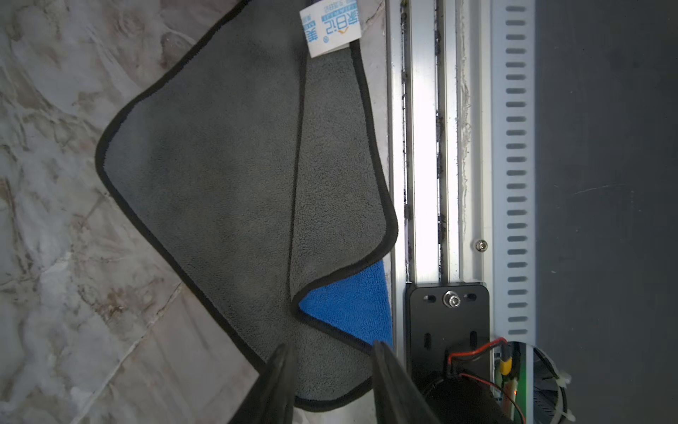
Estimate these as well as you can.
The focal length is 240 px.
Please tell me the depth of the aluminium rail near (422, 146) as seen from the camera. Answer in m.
0.207

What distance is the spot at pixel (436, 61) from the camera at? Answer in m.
0.207

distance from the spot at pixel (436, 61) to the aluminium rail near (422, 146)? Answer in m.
0.071

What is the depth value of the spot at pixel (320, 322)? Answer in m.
0.206

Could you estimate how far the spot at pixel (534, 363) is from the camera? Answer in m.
0.207

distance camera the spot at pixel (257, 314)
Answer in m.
0.205

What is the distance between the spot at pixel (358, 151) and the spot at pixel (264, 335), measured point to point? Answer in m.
0.170

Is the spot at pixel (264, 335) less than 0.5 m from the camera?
yep

